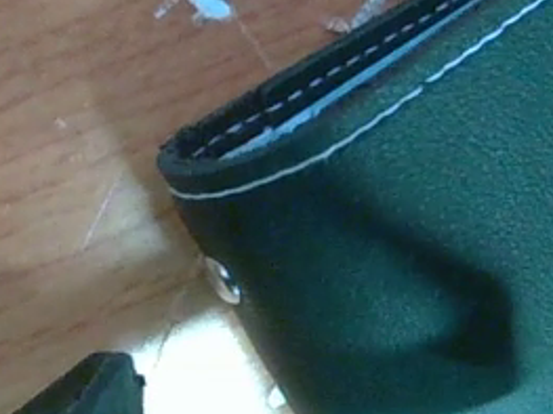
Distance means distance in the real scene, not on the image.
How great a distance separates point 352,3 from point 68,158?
0.041 m

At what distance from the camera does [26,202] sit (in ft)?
0.318

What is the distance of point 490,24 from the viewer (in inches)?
3.52

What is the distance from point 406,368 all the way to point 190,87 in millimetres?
43

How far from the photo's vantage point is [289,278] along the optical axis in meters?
0.093

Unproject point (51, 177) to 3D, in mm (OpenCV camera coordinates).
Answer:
(-26, -4, 97)

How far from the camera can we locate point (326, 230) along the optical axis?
91mm

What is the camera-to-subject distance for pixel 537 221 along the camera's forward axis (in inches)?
4.00

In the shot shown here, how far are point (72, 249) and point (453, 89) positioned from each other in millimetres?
48

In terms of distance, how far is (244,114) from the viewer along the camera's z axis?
97 mm

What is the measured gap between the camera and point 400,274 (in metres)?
0.095

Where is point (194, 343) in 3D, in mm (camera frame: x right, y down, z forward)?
(-11, 18, 112)

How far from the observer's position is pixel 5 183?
95 mm

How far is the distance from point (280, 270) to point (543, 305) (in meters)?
0.037

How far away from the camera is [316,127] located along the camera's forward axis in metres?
0.088

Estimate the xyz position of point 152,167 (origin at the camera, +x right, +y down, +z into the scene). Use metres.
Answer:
(-0.015, -0.005, 0.102)

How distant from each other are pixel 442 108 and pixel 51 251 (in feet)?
0.159
